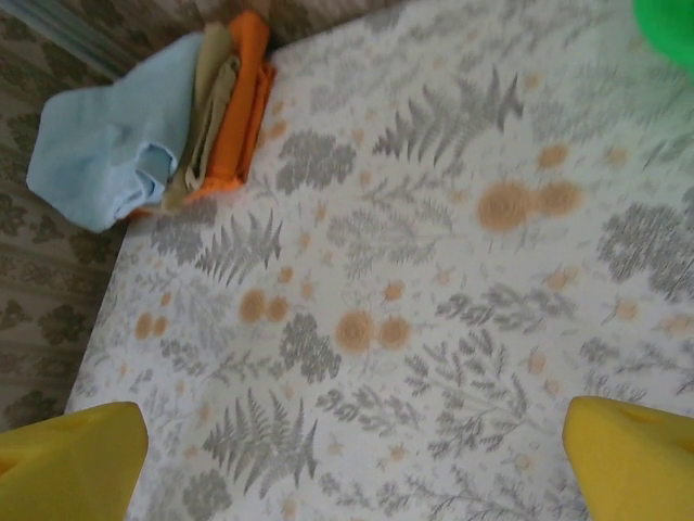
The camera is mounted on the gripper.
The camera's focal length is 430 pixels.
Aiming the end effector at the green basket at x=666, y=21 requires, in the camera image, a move up.
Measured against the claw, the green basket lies right.
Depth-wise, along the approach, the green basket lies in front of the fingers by 19 centimeters.
